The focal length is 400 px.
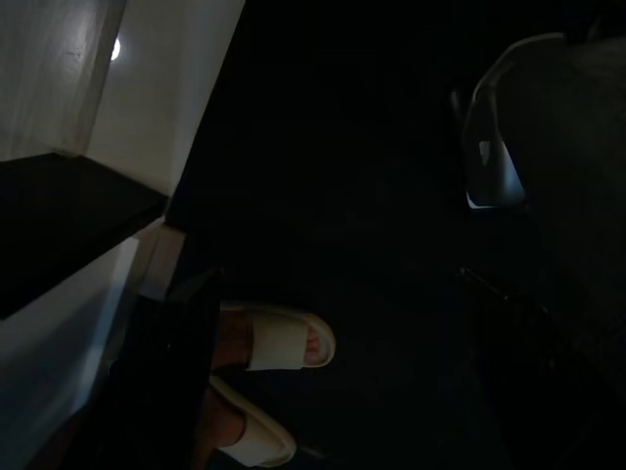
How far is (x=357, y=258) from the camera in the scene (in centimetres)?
58.3

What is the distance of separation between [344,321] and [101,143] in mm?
430

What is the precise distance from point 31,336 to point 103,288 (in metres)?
0.13

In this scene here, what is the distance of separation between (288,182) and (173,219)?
0.577 ft

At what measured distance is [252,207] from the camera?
57.0cm

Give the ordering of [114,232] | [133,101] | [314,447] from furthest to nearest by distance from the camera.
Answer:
[314,447], [133,101], [114,232]

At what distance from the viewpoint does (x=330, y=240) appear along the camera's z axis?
0.58 m

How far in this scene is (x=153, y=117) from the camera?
541 mm

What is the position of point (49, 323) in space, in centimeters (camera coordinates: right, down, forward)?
(-25.9, 8.6, 38.5)

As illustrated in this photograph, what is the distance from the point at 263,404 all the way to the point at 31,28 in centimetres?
61.2

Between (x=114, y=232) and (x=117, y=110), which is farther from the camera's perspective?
(x=117, y=110)

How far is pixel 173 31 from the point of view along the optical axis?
50.8cm

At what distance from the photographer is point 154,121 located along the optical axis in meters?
0.54

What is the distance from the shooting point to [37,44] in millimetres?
499

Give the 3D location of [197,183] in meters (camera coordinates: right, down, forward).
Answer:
(-0.168, -0.072, 0.565)

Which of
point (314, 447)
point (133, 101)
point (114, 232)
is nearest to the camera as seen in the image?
point (114, 232)

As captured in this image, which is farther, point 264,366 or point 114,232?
point 264,366

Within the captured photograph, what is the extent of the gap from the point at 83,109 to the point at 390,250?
46.2cm

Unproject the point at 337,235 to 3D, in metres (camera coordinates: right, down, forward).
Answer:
(0.031, 0.002, 0.576)

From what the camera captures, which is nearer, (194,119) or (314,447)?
(194,119)

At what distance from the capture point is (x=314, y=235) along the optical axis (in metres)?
0.58

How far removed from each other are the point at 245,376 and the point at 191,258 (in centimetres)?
20.3

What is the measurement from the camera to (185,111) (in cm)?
53.9
